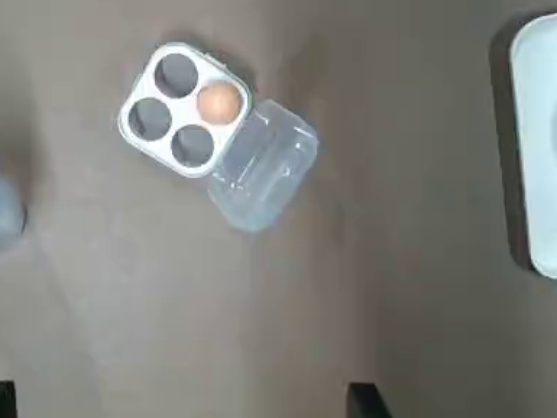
Prompt: If you measured from the camera, would the spot at pixel [106, 128] or the spot at pixel [219, 415] be closer? Tell me briefly.
Response: Looks like the spot at pixel [106, 128].

Prompt: Need depth of the spot at pixel [42, 268] from the camera. Tell me briefly.
Response: 56.2cm from the camera.

Prompt: Estimate how far the spot at pixel [42, 52] lies from the spot at pixel [106, 128] in the physical scene. Tell me briefly.
Response: Close to 9.3cm.

Prompt: Which one is closer up, the spot at pixel [42, 52] or the spot at pixel [365, 359]? Tell me briefly.
Response: The spot at pixel [42, 52] is nearer.

Prompt: At what distance from the camera does the spot at pixel [88, 207] appear? Tell me briefly.
Response: The camera is 55.4cm from the spot at pixel [88, 207].

Prompt: Judging from the image, how far is the spot at pixel [365, 359] from the spot at pixel [436, 246]? Tell me briefly.
Response: That's roughly 14.4cm.

Prompt: Between the spot at pixel [42, 268] and the spot at pixel [88, 207], how far is it? Tell me briefly.
Response: Roughly 8.3cm in a straight line.

